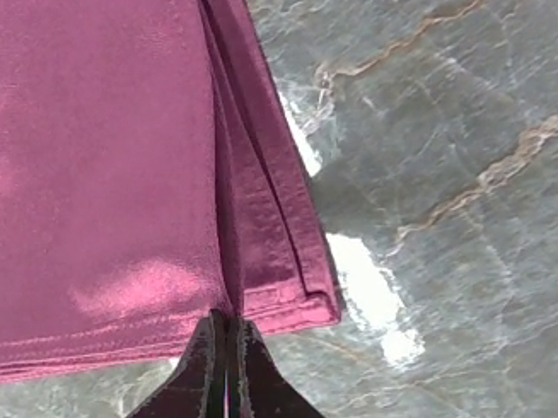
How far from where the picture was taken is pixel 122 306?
0.19 metres

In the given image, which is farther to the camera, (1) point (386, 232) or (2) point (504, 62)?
(1) point (386, 232)

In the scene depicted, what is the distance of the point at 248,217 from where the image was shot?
0.568ft

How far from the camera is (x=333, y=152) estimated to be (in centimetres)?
16.7

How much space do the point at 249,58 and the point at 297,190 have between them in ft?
0.12

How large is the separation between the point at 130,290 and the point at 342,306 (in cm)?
6.0

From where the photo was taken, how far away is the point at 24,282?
20.3 cm

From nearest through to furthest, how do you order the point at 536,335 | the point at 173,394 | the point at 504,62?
the point at 173,394, the point at 504,62, the point at 536,335

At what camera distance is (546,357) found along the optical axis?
0.559ft

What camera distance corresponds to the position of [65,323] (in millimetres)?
201

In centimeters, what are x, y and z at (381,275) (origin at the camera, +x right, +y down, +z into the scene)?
(2.6, 1.8, 17.6)

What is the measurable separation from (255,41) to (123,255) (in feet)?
0.23

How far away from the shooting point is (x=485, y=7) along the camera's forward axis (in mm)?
146

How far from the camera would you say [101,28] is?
17.1 cm

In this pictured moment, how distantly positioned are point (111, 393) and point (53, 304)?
0.04 meters

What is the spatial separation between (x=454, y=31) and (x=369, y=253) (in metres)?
0.06

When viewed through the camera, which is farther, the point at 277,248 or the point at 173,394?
the point at 277,248

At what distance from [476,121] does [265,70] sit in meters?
0.05

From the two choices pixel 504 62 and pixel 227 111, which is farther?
pixel 227 111

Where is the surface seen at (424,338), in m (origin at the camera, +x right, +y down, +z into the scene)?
(0.038, 0.035, 0.178)

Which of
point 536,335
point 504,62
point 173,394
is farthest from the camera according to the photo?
point 536,335

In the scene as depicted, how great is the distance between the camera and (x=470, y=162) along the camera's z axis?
0.521 feet

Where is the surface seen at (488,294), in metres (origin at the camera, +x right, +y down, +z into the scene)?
(0.052, 0.021, 0.169)
